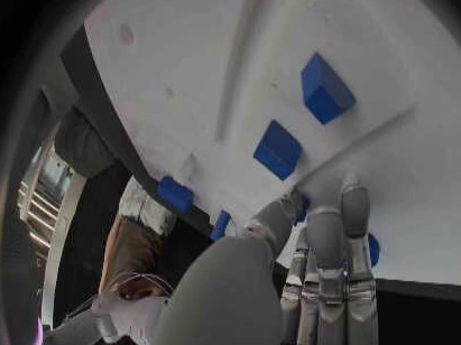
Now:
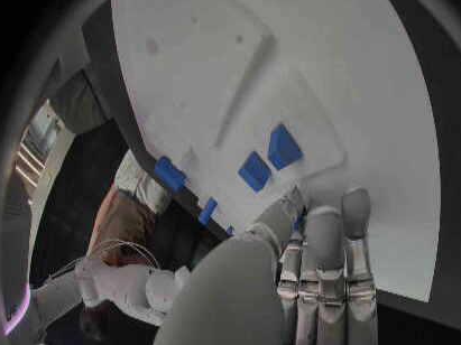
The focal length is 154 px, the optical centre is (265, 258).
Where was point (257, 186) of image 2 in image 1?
[285, 169]
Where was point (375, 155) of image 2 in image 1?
[450, 92]
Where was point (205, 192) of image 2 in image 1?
[216, 205]
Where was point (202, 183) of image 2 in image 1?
[211, 195]
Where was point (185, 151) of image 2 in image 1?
[185, 160]
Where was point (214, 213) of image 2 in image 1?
[228, 227]
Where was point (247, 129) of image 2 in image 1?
[259, 88]
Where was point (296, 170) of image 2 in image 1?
[343, 132]
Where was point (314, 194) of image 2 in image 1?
[365, 169]
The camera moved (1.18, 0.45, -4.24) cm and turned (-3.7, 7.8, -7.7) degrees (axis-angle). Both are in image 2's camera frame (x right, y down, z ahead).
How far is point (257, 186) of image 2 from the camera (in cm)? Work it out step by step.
In image 1: (285, 169)
Lens distortion: too large to triangulate
Estimated depth ≈ 11.2 cm
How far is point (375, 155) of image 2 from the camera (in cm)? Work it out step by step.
In image 1: (450, 92)
Lens distortion: too large to triangulate
Estimated depth ≈ 6.5 cm
